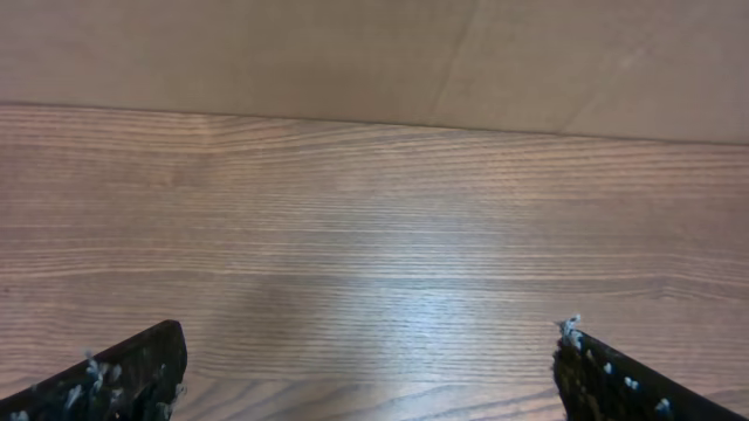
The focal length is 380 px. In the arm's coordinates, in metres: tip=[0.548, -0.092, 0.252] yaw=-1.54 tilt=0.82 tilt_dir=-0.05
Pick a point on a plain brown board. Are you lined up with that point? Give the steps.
Plain brown board: pixel (627, 69)
Spot straight below the gripper: (349, 350)
Gap right in the image ~ 0.228 m
Gap up in the image ~ 0.228 m
Image right, in the arm's axes = (cos(yaw), sin(yaw)) = (cos(-1.54), sin(-1.54)) = (0.031, -1.000)
Image up, in the arm's axes = (-sin(yaw), cos(yaw)) = (1.000, 0.031)
Move = gap right * image right + gap up * image up = 0.228 * (0.031, -1.000) + 0.228 * (1.000, 0.031) = (0.235, -0.221) m
Goal = tip + move = (0.548, -0.092) + (0.235, -0.221) = (0.783, -0.313) m
Length of the move = sqrt(0.235**2 + (-0.221)**2) = 0.323 m
Lined up (within 0.02 m)? 0.323 >= 0.02, so no
